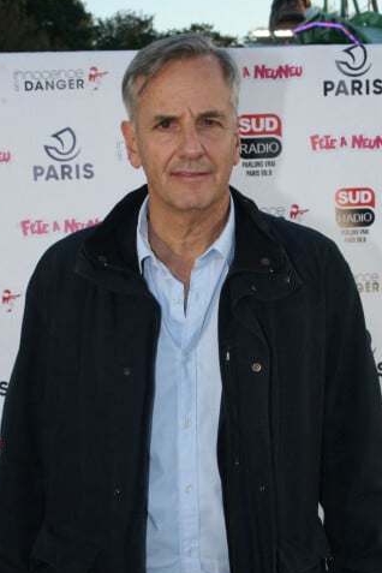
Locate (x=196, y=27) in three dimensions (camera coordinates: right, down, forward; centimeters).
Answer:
(37, -1951, 5945)

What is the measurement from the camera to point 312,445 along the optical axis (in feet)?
5.89

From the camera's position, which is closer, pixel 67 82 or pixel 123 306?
pixel 123 306

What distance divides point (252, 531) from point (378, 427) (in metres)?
0.43

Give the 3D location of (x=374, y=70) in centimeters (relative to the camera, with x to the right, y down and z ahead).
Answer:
(72, -85, 314)

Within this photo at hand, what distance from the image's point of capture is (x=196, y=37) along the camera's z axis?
179 cm

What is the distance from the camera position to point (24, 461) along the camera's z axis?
1886mm

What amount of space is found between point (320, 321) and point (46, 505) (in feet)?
2.62

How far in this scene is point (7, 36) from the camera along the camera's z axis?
2947 cm

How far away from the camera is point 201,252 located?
1864 mm

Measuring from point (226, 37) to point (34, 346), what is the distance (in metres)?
57.8

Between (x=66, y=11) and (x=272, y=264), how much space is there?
146 feet

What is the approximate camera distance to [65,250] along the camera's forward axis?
1.89m

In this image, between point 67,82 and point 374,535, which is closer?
point 374,535

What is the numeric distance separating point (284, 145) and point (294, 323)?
1547 millimetres

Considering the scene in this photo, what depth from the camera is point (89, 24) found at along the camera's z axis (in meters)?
47.9

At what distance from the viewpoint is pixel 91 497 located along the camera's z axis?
172cm

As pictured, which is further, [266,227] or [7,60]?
[7,60]

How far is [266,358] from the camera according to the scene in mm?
1691

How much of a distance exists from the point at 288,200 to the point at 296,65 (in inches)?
20.6

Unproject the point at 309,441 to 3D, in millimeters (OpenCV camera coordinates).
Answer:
(270, 355, 1772)
